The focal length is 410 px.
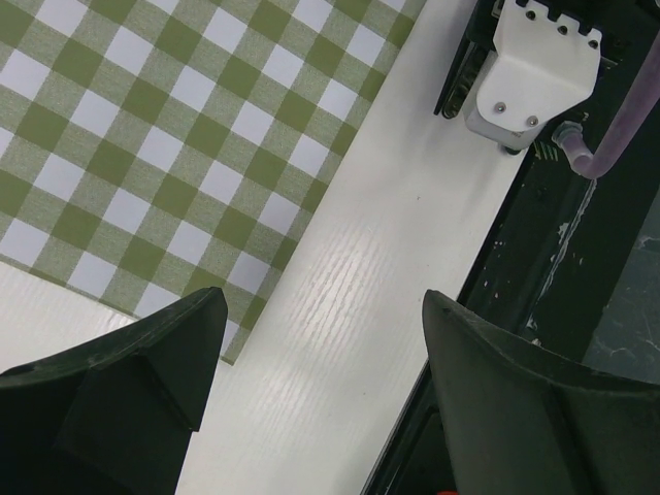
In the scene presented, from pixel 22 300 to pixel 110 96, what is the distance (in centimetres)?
15.2

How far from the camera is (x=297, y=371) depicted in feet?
1.033

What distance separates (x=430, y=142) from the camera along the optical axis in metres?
0.332

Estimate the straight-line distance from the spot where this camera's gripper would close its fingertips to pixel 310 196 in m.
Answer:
0.173

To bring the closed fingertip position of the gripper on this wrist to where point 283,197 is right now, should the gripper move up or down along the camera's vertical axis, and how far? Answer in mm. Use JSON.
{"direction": "up", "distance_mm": 57}

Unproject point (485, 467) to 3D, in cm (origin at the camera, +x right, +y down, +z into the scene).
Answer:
(3.2, 4.6, 8.4)

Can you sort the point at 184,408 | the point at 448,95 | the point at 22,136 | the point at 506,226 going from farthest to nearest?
the point at 506,226 > the point at 448,95 > the point at 22,136 > the point at 184,408

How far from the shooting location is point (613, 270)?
0.374 m

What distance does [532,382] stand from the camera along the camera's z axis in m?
0.067

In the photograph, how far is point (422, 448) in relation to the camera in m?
0.335

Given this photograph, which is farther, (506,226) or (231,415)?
(506,226)

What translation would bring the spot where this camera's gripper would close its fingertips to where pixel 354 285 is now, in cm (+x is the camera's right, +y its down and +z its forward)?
(2.0, 1.1, 17.3)

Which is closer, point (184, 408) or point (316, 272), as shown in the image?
point (184, 408)

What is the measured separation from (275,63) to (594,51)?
0.207m

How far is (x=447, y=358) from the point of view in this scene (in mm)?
114

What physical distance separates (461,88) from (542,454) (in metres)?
0.303

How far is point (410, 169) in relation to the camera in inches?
12.97

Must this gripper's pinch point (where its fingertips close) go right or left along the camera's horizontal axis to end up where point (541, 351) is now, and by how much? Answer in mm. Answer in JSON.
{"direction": "right", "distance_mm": 50}

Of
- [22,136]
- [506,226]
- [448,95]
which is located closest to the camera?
[22,136]

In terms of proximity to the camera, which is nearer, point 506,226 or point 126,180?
point 126,180

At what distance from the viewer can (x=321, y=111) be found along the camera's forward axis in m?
0.311

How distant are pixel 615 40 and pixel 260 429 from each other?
344 millimetres

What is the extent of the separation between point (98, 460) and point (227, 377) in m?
0.241

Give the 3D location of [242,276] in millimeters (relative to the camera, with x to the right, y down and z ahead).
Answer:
(-69, 19, 303)

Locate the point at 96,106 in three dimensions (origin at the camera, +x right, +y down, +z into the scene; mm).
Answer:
(-165, -100, 276)

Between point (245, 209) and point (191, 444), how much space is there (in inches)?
7.10

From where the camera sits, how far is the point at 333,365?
0.321 meters
